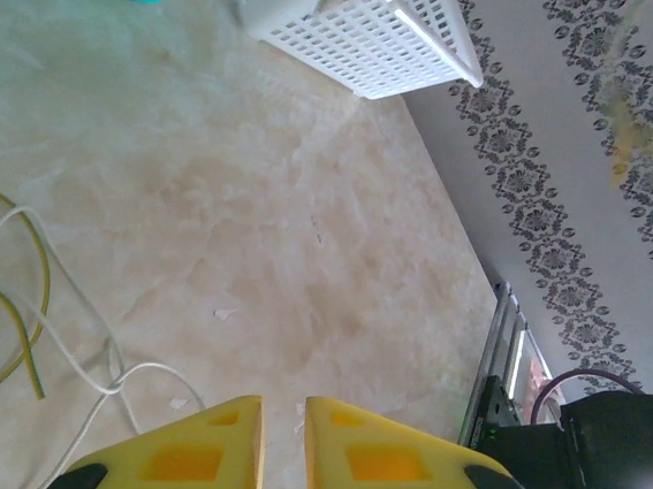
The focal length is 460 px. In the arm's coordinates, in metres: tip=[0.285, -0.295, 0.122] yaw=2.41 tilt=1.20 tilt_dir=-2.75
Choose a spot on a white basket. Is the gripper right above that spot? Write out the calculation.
White basket: pixel (393, 36)
Spot straight below the gripper: (53, 457)
Error right in the image ≈ 0.124 m
Error up in the image ≈ 0.284 m
Image right, in the arm's axes = (cos(yaw), sin(yaw)) = (cos(2.41), sin(2.41)) = (-0.744, 0.668)
Image up, in the arm's axes = (-sin(yaw), cos(yaw)) = (-0.668, -0.744)
Move = error right × image right + error up × image up = 0.124 × (-0.744, 0.668) + 0.284 × (-0.668, -0.744) = (-0.282, -0.128) m
Target = tip + move = (0.285, -0.295) + (-0.282, -0.128) = (0.003, -0.423) m
Length of the move = √((-0.282)² + (-0.128)²) = 0.310 m
Lined up (within 0.02 m)? 0.310 ≥ 0.02, so no
